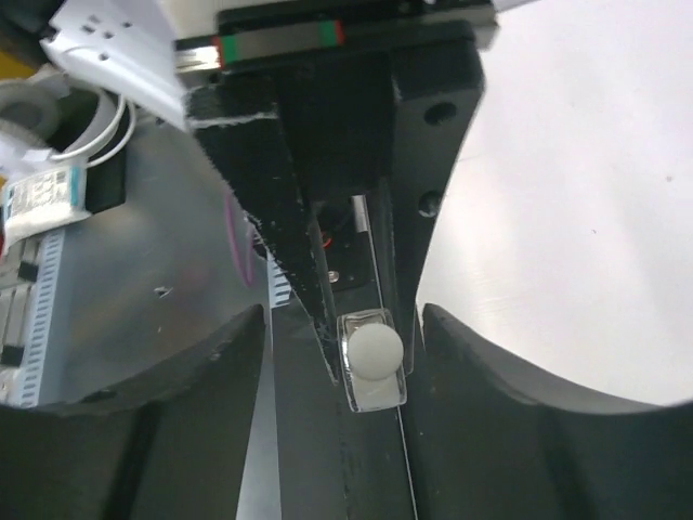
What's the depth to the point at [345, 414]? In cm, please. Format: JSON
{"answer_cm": 42.3}
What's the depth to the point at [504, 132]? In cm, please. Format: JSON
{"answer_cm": 48.7}
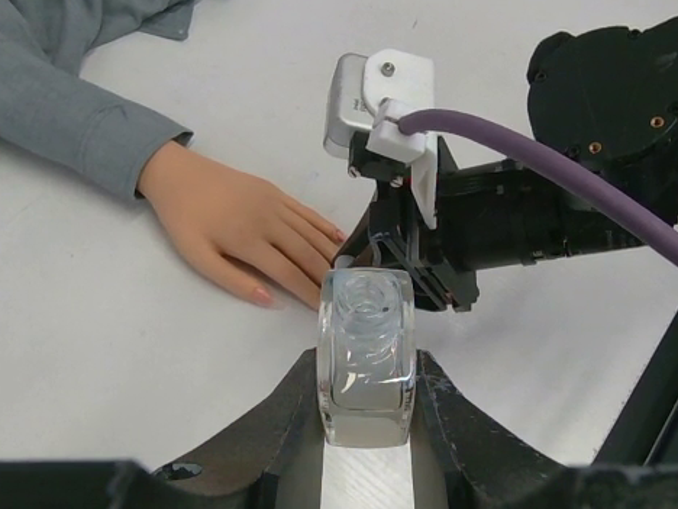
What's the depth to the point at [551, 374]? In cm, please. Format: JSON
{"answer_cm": 40.8}
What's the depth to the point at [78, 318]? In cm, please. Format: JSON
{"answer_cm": 40.7}
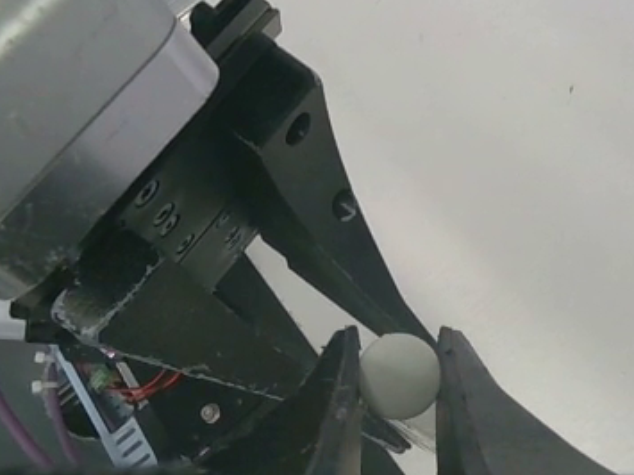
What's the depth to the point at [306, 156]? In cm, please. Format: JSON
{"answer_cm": 15.7}
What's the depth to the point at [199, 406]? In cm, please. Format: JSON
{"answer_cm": 51.1}
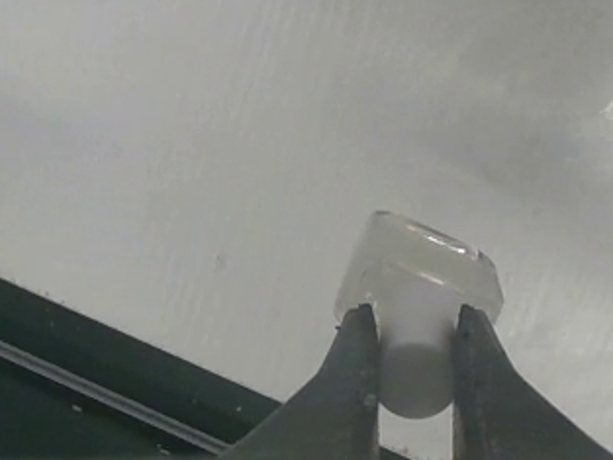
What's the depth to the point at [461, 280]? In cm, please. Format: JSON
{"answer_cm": 16.8}
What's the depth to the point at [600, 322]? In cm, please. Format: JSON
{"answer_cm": 24.9}
